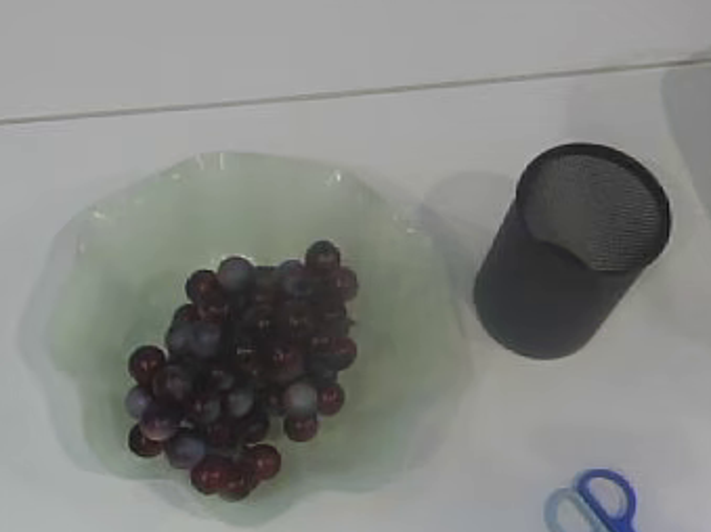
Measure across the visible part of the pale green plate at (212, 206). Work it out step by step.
Physical size: about 21.1 cm
Opposite edges: (76, 386), (443, 273)
Apparent size = sqrt((443 - 76)^2 + (386 - 273)^2) = 384 px
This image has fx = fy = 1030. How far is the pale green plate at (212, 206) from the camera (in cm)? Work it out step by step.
Distance from the camera = focal length * physical size / apparent size = 1030 * 21.1 / 384 = 56.6 cm
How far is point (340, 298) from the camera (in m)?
0.52
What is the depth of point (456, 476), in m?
0.58
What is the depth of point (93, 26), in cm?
69.3
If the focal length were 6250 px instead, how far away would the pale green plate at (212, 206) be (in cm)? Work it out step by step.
Distance from the camera = focal length * physical size / apparent size = 6250 * 21.1 / 384 = 343.4 cm
